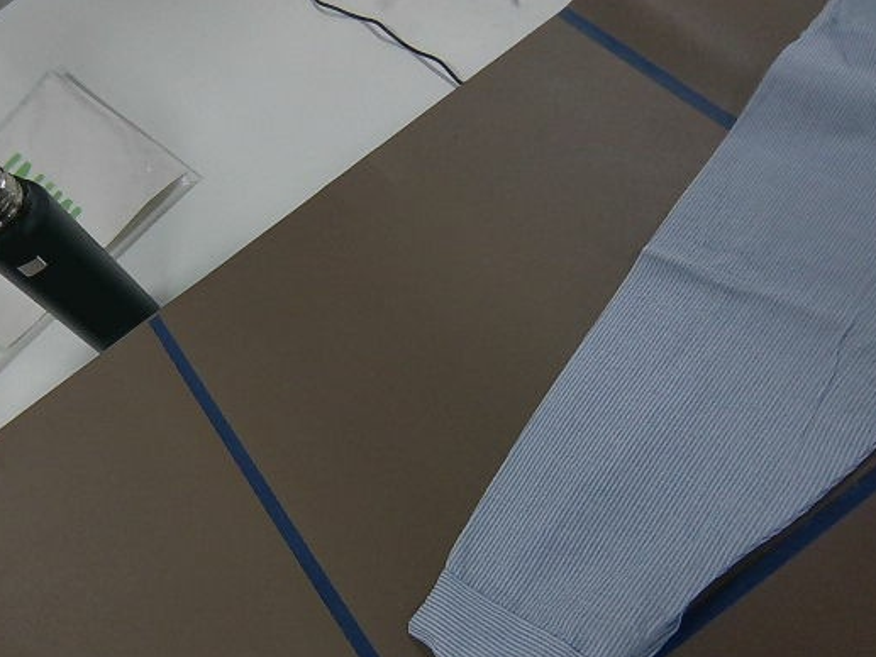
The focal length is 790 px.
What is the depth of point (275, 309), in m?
0.578
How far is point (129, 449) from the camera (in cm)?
56.4
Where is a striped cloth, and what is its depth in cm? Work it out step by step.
Position in the image: (732, 385)
Opposite edges: (618, 293), (858, 461)
Span in pixels = √((858 − 618)² + (461 − 293)²) = 293 px
Physical span ≈ 16.6 cm
Distance from the camera = focal length × physical span ÷ span in pixels = 790 × 16.6 ÷ 293 = 44.8 cm
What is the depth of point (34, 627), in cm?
52.8
